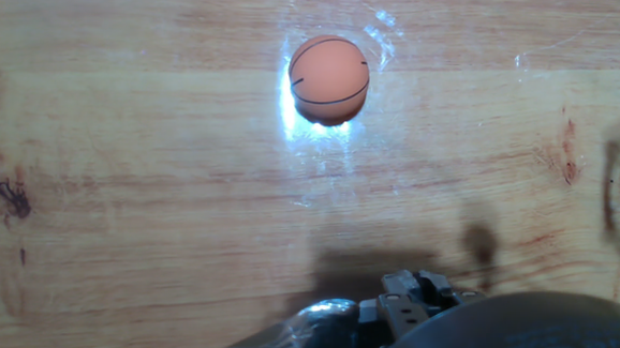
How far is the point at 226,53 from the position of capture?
0.39 metres

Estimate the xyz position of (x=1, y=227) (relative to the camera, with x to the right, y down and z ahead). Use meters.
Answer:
(-0.246, 0.043, 0.399)

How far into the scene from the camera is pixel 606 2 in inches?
15.03

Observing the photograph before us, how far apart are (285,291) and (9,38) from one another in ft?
0.98

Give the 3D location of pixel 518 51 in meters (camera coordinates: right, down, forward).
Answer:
(0.167, -0.098, 0.384)

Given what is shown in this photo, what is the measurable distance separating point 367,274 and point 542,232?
0.14 m

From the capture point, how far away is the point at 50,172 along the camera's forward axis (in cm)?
39.7

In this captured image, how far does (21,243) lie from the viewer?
0.40 meters

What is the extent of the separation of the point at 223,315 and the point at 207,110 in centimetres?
16.6

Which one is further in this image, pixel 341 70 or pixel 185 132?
pixel 185 132

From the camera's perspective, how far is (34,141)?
39.7cm

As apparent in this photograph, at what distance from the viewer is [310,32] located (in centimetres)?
39.0

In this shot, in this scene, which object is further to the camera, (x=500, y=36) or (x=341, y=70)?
(x=500, y=36)

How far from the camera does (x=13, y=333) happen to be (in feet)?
1.31

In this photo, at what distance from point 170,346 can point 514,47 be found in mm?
366

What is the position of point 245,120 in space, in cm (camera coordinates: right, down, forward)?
(-5.2, -4.3, 39.2)

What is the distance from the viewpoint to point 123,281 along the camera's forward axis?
1.304 feet

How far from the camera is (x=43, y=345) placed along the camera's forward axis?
400 millimetres

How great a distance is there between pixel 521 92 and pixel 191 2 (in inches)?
10.75

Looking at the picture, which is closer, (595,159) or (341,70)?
(341,70)

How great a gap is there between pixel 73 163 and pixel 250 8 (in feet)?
0.62
